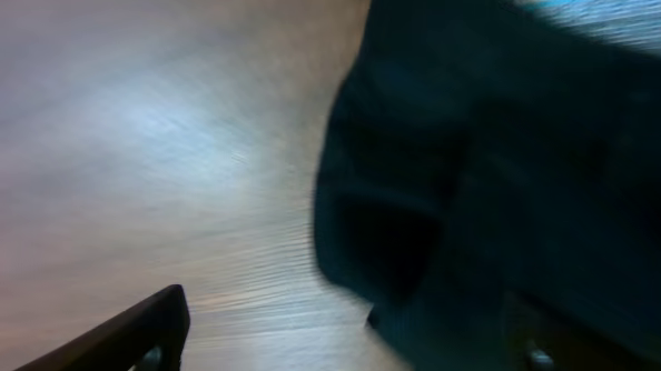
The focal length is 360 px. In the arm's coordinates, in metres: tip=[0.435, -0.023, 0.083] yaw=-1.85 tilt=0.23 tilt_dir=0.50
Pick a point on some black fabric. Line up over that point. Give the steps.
Black fabric: pixel (513, 179)
Where the gripper would land: (383, 193)
Offset right in the picture: about 0.062 m
Offset up in the picture: about 0.010 m
Picture right, in the arm's axes = (cos(yaw), sin(yaw)) = (cos(-1.85), sin(-1.85)) = (-0.276, -0.961)
Picture up, in the arm's axes = (-sin(yaw), cos(yaw)) = (0.961, -0.276)
Move = offset right * picture right + offset up * picture up = 0.062 * (-0.276, -0.961) + 0.010 * (0.961, -0.276) = (-0.008, -0.062) m
Goal = tip + move = (0.435, -0.023) + (-0.008, -0.062) = (0.427, -0.085) m
Length of the move = sqrt((-0.008)^2 + (-0.062)^2) = 0.063 m
Lined up to begin with (within 0.02 m)? 0.063 >= 0.02, so no
